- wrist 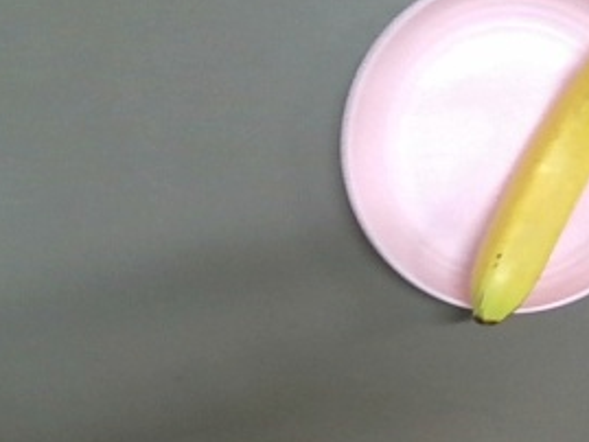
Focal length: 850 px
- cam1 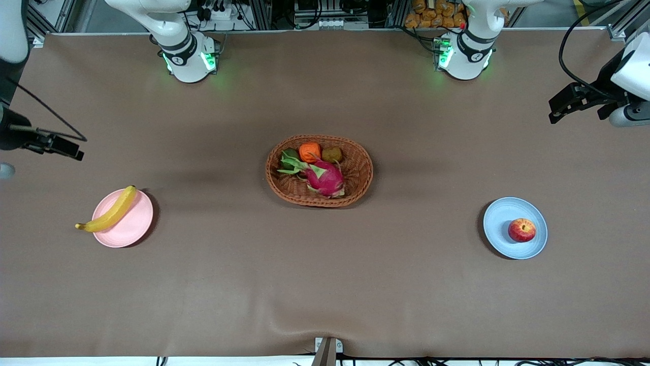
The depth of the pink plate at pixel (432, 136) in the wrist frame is 51.2 cm.
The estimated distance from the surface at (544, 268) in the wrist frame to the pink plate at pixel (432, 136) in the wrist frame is 10.5 cm.
